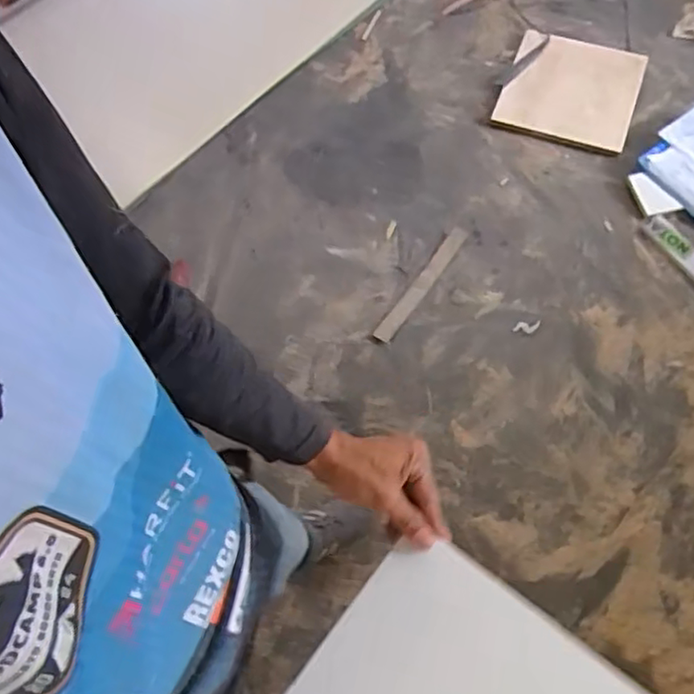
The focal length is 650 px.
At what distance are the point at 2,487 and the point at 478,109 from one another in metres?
1.80

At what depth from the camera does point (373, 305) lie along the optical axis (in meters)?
1.62

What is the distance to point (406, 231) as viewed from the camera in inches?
66.68

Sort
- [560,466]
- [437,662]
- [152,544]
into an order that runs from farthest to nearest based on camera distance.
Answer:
[560,466] > [437,662] > [152,544]

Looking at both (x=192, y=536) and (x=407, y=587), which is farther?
(x=407, y=587)

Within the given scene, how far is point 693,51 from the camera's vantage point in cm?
179.9

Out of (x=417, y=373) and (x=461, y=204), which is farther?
(x=461, y=204)

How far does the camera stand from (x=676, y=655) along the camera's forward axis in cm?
122.4

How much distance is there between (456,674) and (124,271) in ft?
1.55

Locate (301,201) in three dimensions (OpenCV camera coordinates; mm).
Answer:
(-121, -393, 1748)

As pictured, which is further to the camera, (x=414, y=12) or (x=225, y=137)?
(x=414, y=12)

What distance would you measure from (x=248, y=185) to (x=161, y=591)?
4.910 ft

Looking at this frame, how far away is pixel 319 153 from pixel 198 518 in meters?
1.46

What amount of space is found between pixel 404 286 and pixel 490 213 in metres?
0.31

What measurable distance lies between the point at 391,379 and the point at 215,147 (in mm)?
865

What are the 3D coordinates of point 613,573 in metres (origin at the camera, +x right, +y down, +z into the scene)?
(0.538, 0.458, 1.311)

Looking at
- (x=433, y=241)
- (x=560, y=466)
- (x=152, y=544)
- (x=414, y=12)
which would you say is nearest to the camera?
(x=152, y=544)

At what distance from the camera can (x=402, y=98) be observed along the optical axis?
185.1 cm

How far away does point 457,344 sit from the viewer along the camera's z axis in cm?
154.7

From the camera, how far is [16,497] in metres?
0.28

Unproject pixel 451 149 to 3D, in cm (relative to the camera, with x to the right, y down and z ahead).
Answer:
(28.4, -53.6, 175.9)

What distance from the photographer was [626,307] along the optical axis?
1.59 meters

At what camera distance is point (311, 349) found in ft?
5.12
